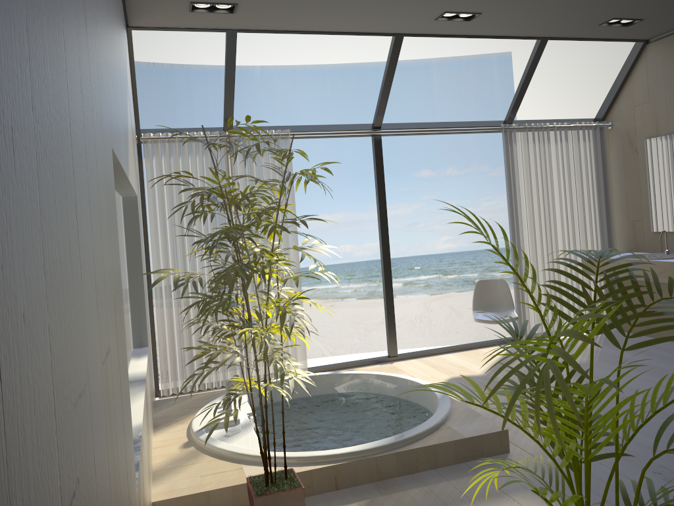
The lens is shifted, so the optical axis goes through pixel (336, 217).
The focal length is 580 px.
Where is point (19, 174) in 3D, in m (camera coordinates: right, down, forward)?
(-0.26, -0.04, 0.48)

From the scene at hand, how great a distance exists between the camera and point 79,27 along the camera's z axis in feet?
3.38

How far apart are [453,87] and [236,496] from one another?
573 inches

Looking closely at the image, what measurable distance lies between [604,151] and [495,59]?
1077cm

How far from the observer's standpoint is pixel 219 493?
8.74ft

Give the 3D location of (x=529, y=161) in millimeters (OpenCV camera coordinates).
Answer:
(1849, -540, 5596)

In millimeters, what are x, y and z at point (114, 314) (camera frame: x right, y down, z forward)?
(-505, 219, 1324)

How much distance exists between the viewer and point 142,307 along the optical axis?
374cm

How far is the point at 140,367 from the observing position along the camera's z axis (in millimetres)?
3163

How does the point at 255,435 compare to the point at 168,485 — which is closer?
the point at 168,485

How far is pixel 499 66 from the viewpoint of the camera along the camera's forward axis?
15.9 m

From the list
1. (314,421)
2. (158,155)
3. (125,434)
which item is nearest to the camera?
(125,434)

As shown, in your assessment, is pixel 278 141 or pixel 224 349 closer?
pixel 224 349

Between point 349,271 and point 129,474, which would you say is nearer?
point 129,474

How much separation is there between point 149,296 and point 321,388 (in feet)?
5.12

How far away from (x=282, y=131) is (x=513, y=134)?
2239 millimetres

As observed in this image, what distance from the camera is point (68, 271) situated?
0.70 metres

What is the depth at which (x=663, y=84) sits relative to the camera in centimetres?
527

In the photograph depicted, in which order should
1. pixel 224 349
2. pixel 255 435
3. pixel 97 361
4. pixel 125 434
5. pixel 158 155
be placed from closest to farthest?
1. pixel 97 361
2. pixel 125 434
3. pixel 224 349
4. pixel 255 435
5. pixel 158 155

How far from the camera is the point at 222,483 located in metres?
2.71

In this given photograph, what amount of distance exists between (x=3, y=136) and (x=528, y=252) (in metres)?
5.56

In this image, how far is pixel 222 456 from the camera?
3.04 meters

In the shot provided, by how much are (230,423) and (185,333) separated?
1343mm
